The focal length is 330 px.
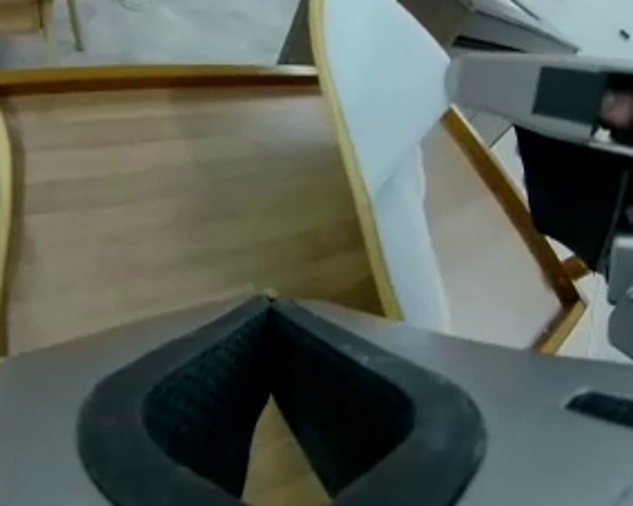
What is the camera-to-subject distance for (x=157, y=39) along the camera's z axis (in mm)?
1117

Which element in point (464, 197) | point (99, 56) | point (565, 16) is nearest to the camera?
point (464, 197)

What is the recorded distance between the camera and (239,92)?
0.233 metres

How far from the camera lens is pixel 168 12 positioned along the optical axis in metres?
1.217

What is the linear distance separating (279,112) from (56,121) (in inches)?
6.38

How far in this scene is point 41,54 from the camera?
83.2cm

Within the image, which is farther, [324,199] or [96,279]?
[324,199]

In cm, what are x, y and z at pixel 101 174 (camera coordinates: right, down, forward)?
(-12.5, -3.9, 17.0)

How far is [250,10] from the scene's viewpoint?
1.503 metres

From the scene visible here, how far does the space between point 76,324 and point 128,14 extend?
1611 mm

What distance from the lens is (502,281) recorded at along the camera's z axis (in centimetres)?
27.5

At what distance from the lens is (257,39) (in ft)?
4.586

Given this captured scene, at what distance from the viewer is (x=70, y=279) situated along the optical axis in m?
0.149

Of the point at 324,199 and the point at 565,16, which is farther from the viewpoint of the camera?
the point at 565,16

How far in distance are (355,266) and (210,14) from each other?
1.711 m

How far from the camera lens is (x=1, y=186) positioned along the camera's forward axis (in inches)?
5.24

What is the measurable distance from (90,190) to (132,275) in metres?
0.055

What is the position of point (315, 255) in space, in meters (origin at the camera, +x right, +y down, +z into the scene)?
(-0.001, 0.002, 0.218)

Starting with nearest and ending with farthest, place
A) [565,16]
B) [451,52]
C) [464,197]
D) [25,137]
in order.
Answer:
[25,137], [464,197], [451,52], [565,16]

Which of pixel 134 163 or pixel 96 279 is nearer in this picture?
pixel 96 279

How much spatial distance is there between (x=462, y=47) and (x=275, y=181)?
21.70 inches

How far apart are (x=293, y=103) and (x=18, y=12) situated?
0.796 meters

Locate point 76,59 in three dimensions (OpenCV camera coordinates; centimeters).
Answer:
(-88.2, -66.1, 89.9)
